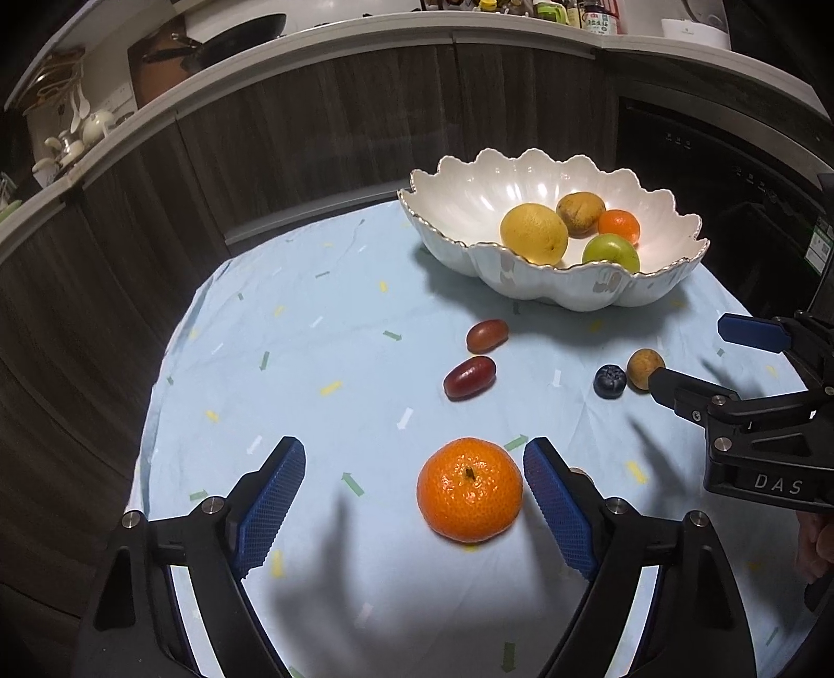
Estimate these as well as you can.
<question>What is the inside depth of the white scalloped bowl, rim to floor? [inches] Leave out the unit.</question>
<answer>2.4</answer>
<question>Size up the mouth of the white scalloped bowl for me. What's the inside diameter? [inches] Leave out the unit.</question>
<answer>11.0</answer>
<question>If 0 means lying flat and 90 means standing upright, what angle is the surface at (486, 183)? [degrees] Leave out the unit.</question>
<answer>50</answer>
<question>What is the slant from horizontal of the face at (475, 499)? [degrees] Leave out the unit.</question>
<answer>22</answer>
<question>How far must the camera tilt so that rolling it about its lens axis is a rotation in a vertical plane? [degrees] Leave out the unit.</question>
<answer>45</answer>
